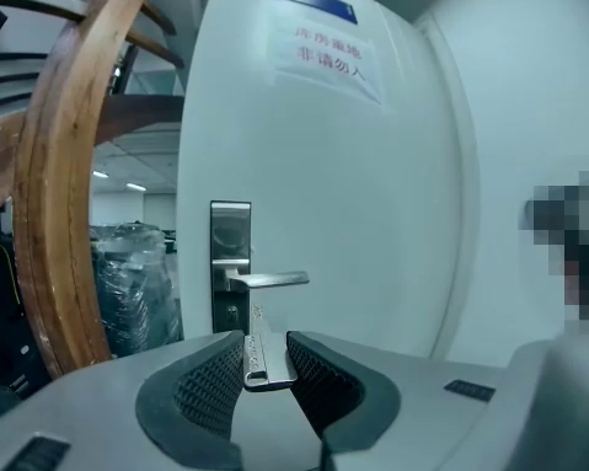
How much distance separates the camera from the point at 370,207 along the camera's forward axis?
40.5 centimetres

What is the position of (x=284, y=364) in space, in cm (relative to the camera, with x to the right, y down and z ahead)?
(-0.3, 7.3, 9.2)

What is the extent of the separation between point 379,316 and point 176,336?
1.308 meters

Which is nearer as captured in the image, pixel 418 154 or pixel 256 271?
pixel 256 271

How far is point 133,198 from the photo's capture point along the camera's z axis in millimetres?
3141

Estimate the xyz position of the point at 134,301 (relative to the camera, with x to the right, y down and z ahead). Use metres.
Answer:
(-0.767, 0.325, 0.669)

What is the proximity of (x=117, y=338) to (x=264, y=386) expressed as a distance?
1.082m

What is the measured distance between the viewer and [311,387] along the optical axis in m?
0.078

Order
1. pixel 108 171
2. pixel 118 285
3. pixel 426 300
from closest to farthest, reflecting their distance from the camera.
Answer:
1. pixel 426 300
2. pixel 118 285
3. pixel 108 171

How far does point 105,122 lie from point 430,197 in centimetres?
115.3

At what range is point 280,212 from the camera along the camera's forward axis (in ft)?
1.088

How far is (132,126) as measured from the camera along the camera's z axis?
620 millimetres

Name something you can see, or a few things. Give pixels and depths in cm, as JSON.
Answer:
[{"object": "lock", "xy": [230, 251], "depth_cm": 29.8}]

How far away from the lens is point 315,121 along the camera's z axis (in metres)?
0.343

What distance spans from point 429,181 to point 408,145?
12.3 centimetres

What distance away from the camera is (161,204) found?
335.7cm

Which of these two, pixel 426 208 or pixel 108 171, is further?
pixel 108 171

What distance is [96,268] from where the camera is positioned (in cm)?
52.6
